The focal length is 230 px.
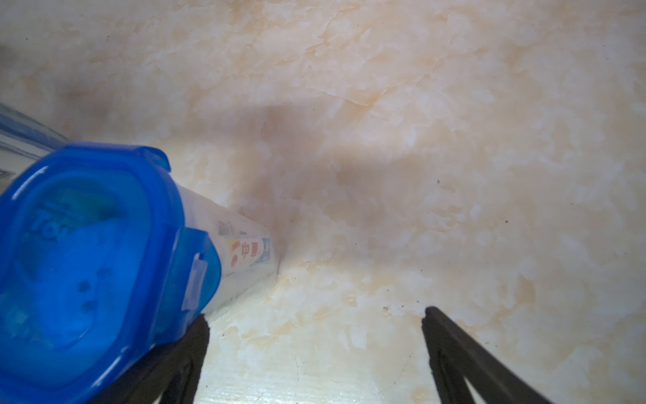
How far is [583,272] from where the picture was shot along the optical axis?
18.2 centimetres

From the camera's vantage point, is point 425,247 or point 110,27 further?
point 110,27

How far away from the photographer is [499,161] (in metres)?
0.215

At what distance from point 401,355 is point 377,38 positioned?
0.308 metres

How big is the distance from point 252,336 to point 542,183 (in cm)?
29.2

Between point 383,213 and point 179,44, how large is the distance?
343mm

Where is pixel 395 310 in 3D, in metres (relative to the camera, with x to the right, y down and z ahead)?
(0.069, 0.093, 0.193)

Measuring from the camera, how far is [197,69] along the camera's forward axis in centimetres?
29.6

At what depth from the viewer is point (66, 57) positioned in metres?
0.340

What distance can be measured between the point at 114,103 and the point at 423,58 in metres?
0.394

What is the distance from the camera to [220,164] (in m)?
0.255

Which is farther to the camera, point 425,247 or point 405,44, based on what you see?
point 405,44

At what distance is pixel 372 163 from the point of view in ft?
0.758

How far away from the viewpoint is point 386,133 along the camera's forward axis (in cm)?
23.8

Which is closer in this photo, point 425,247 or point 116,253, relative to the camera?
point 116,253

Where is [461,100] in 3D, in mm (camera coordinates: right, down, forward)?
(153, -92, 236)

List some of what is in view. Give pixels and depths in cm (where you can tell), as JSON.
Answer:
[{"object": "lid", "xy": [87, 266], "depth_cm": 8.3}, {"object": "printed toothpaste tube", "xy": [250, 251]}]

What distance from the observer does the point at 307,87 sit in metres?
0.266
